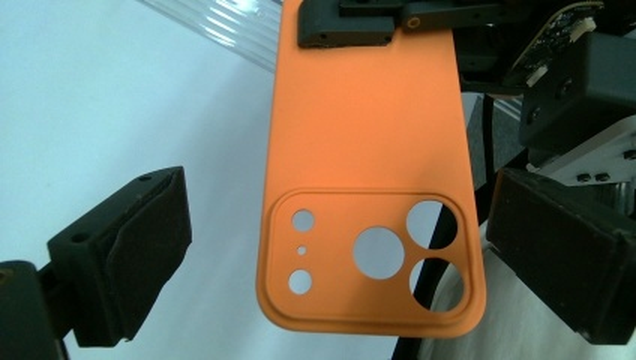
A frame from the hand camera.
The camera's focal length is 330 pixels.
[request] What distance separates the surface at (357, 129) from the camera, in inches? Just the number.
[reply] 4.8
[request] Can you estimate how far the surface at (327, 347) is from the case at (375, 167), in inches? Just the number.
[reply] 6.3
[request] What is the distance between the surface at (377, 281) and the surface at (578, 60), measured point to point, in inches? Just the number.
[reply] 4.2
[request] Guess how far the case at (375, 167) is from the lens. Report lengths in inches. Just the number.
[reply] 4.6
[request] How far into the scene is the surface at (281, 89), counting from the camera, in inches? Just the number.
[reply] 5.2
